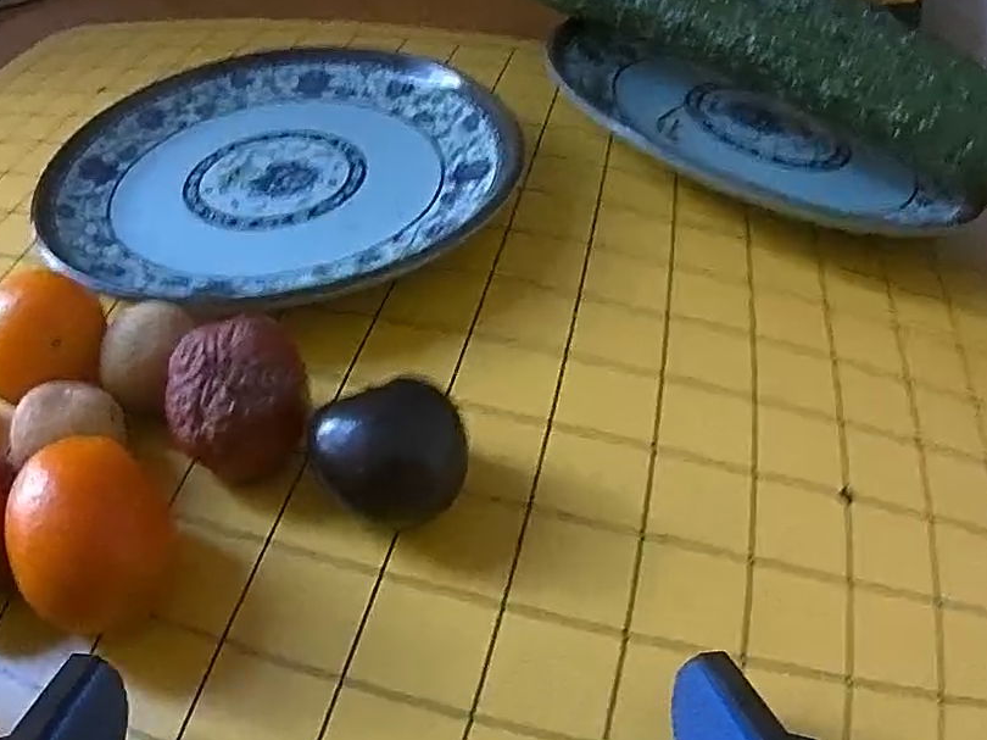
Query: To get to the dark avocado in this view, which way must the kiwi slide, left or right?
Result: right
Query: With the bitter gourd as the reference, is the kiwi to its left or right in the image?
Result: left
Query: To bring the blue-patterned plate seen at (x=473, y=173) to the bitter gourd, should the robot move it toward the left or the right side of the image?
Result: right
